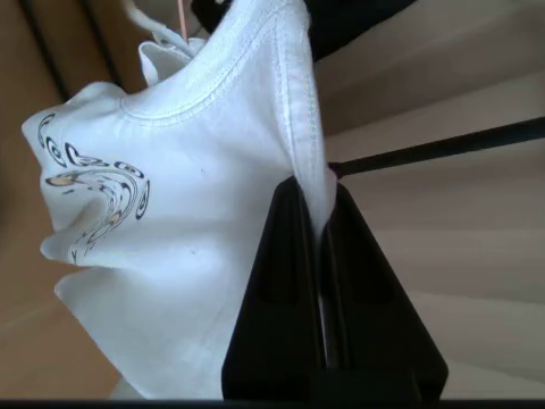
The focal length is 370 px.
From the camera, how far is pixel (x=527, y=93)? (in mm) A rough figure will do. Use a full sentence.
Looking through the camera, pixel (x=527, y=93) is about 514 millimetres away.
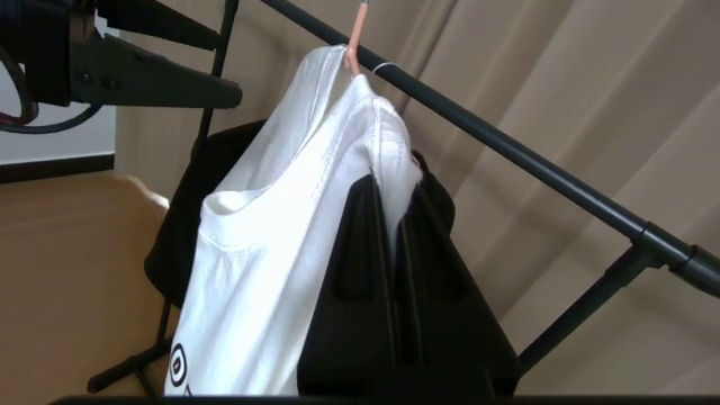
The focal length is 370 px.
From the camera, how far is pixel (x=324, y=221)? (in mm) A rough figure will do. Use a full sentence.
Looking through the camera, pixel (x=324, y=221) is about 146 millimetres away.
